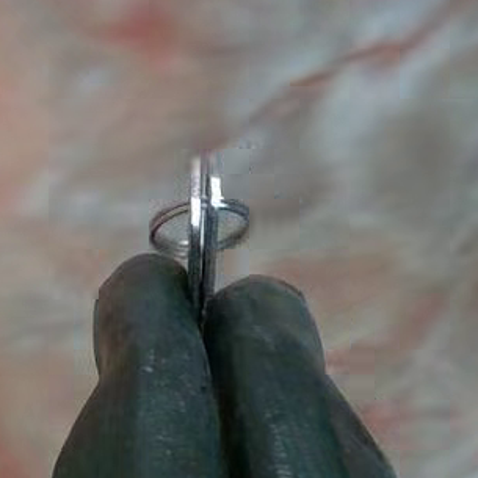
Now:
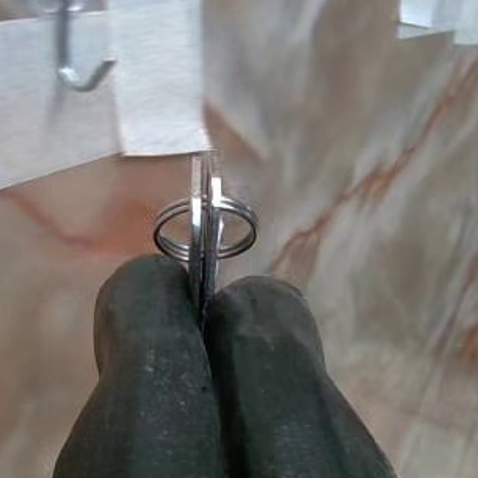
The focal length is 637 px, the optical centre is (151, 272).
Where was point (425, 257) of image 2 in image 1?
[445, 145]
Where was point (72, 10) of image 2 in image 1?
out of view
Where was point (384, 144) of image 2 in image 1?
[392, 17]
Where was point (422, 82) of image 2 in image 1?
out of view
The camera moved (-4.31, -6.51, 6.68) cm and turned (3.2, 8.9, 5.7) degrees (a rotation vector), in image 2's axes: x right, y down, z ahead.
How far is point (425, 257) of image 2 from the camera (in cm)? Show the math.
Same point in image 1: (445, 145)
Lens distortion: small
Corrected for the turn = (445, 145) rotated by (-3.2, -8.9, -5.7) degrees = (319, 166)
Parallax in x = 319 - 425 = -106 px
Pixels from centre = 319 - 151 = 168 px
Depth = (focal length * move right - pixels from centre * move ahead) / parallax = (637 * (-4.31) - 168 * 6.68) / (-106) = (-2745.47 - 1122.24) / (-106) = -3867.71 / (-106) = 36.5 cm
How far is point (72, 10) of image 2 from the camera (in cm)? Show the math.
Same point in image 1: out of view, so can't triangulate
Depth ≈ 14.1 cm
